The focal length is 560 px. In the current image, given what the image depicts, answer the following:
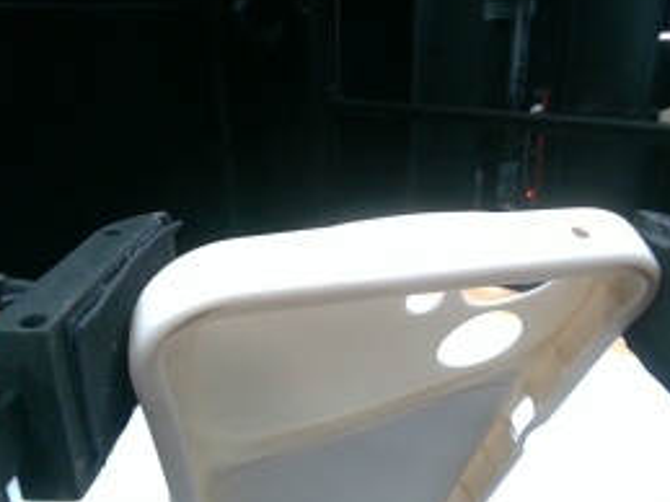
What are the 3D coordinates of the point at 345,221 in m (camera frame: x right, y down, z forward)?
(0.034, -0.096, 1.793)

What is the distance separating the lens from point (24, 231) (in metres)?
1.179

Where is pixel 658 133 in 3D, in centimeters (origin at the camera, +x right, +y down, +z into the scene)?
(60.9, -22.2, 102.8)

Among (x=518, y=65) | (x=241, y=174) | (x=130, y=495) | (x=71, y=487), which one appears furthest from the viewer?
(x=518, y=65)

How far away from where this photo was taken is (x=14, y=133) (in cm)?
112.4

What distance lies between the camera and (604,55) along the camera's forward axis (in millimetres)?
1733

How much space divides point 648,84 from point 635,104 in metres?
0.070

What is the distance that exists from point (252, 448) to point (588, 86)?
202.0cm

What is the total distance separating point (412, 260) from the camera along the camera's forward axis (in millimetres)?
76

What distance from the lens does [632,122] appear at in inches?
41.91

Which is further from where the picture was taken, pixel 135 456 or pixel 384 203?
pixel 384 203

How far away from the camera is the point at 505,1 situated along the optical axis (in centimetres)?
200.6

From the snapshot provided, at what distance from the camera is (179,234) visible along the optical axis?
1.513m

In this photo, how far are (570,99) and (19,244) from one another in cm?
178.0

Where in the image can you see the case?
[389,371]

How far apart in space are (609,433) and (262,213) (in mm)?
1428

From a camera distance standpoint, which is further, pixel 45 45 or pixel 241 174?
pixel 241 174

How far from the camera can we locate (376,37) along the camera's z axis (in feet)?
5.042
